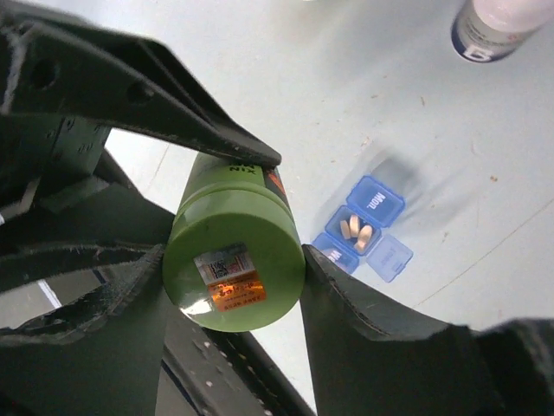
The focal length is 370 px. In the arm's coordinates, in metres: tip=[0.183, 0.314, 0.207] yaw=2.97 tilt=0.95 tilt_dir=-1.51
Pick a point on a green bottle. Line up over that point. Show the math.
Green bottle: at (232, 262)
Spot straight below the gripper: (302, 234)
Error right in the image ≈ 0.006 m, after correcting for the viewing angle (in raw pixels, the point is left of the landing spot)
Error up in the image ≈ -0.001 m
Image right, in the arm's axes = (cos(yaw), sin(yaw)) = (cos(2.97), sin(2.97)) = (-0.985, 0.171)
Image up, in the arm's axes = (-sin(yaw), cos(yaw)) = (-0.171, -0.985)
Move = error right · image right + error up · image up = 0.006 · (-0.985, 0.171) + (-0.001) · (-0.171, -0.985) = (-0.006, 0.002) m
New position = tip + move = (0.183, 0.314) + (-0.006, 0.002) = (0.177, 0.316) m
Distance to move = √((-0.006)² + 0.002²) = 0.006 m
Lined up before the move (within 0.02 m)? 0.006 < 0.02, so yes
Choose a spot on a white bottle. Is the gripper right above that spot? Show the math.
White bottle: at (494, 25)
Spot straight below the gripper: (302, 234)
Error right in the image ≈ 0.130 m
Error up in the image ≈ 0.134 m
Image right, in the arm's axes = (cos(yaw), sin(yaw)) = (cos(2.97), sin(2.97)) = (-0.985, 0.171)
Image up, in the arm's axes = (-sin(yaw), cos(yaw)) = (-0.171, -0.985)
Move = error right · image right + error up · image up = 0.130 · (-0.985, 0.171) + 0.134 · (-0.171, -0.985) = (-0.151, -0.110) m
New position = tip + move = (0.183, 0.314) + (-0.151, -0.110) = (0.032, 0.204) m
Distance to move = √((-0.151)² + (-0.110)²) = 0.187 m
Lined up (within 0.02 m)? 0.187 ≥ 0.02, so no
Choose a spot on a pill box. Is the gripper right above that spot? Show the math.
Pill box: at (375, 204)
Spot straight below the gripper: (302, 234)
Error right in the image ≈ 0.060 m
Error up in the image ≈ 0.026 m
Image right, in the arm's axes = (cos(yaw), sin(yaw)) = (cos(2.97), sin(2.97)) = (-0.985, 0.171)
Image up, in the arm's axes = (-sin(yaw), cos(yaw)) = (-0.171, -0.985)
Move = error right · image right + error up · image up = 0.060 · (-0.985, 0.171) + 0.026 · (-0.171, -0.985) = (-0.064, -0.015) m
New position = tip + move = (0.183, 0.314) + (-0.064, -0.015) = (0.119, 0.299) m
Distance to move = √((-0.064)² + (-0.015)²) = 0.066 m
Lined up (within 0.02 m)? 0.066 ≥ 0.02, so no
